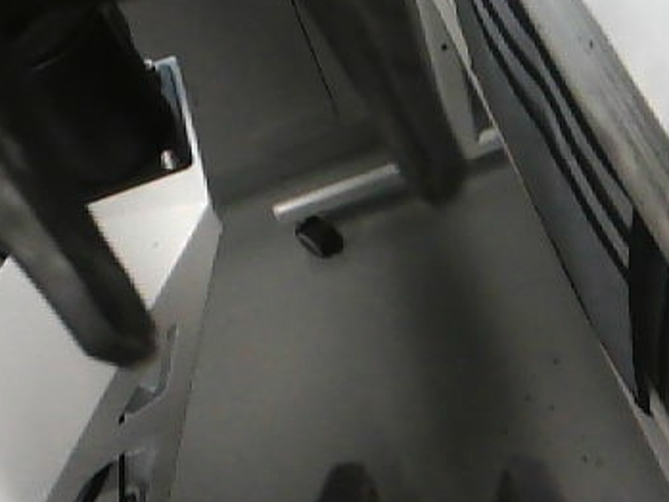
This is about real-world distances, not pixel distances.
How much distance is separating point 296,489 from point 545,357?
1.207 feet

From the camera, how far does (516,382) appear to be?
1192 mm

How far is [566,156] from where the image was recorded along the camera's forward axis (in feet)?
1.89

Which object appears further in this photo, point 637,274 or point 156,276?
point 637,274

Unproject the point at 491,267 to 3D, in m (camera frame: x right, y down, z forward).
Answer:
(0.219, 0.023, 1.295)

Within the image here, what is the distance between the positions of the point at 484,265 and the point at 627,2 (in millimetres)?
995

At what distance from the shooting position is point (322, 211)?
4.616 ft

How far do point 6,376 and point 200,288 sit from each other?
10.1cm

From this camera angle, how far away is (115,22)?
46.9 centimetres

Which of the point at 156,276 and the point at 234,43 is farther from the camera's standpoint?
the point at 234,43

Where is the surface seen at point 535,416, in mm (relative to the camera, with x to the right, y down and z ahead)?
(253, 209, 1159)

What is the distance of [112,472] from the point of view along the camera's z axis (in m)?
0.51

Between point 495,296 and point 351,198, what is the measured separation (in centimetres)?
27.0

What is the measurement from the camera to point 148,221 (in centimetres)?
48.1

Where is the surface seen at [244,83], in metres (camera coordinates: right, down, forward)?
(-0.116, -0.219, 1.251)

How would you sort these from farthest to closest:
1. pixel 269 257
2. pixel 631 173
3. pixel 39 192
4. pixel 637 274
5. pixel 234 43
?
1. pixel 269 257
2. pixel 234 43
3. pixel 637 274
4. pixel 631 173
5. pixel 39 192

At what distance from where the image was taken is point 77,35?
0.45 m

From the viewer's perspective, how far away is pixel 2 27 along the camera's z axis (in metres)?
0.16

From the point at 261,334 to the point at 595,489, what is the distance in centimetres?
52.9

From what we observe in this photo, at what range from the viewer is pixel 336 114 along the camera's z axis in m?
1.31

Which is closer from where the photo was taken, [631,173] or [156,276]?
[631,173]

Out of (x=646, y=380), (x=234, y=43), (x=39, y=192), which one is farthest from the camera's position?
(x=234, y=43)

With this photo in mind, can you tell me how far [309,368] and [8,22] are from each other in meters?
1.18
